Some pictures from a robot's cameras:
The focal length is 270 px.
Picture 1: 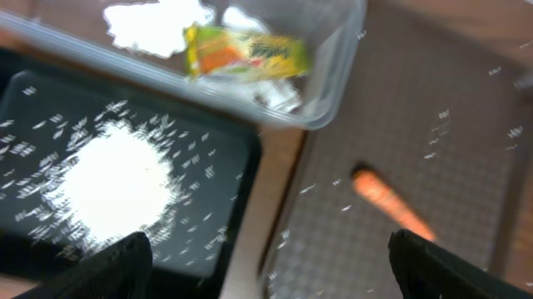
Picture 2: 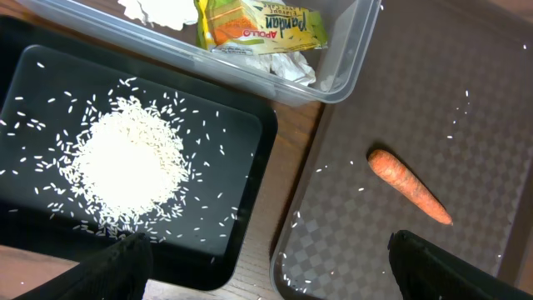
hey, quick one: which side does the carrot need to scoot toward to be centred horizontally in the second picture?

left

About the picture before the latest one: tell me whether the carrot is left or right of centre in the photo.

right

